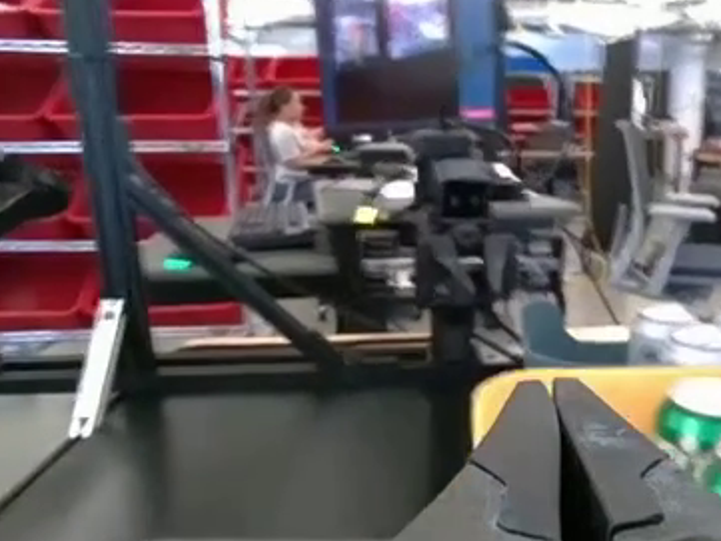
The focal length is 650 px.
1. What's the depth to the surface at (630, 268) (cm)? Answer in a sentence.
The surface at (630, 268) lies at roughly 255.3 centimeters from the camera.
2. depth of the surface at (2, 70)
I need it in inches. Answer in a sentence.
The distance from the camera to the surface at (2, 70) is 93.6 inches.
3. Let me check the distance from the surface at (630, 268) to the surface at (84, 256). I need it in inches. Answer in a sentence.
The Euclidean distance from the surface at (630, 268) to the surface at (84, 256) measures 81.8 inches.
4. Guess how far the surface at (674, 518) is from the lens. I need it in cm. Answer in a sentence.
The distance from the camera to the surface at (674, 518) is 5.7 centimeters.
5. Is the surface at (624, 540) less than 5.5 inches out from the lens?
yep
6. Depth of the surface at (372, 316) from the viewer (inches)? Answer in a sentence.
In this image, the depth of the surface at (372, 316) is roughly 39.9 inches.
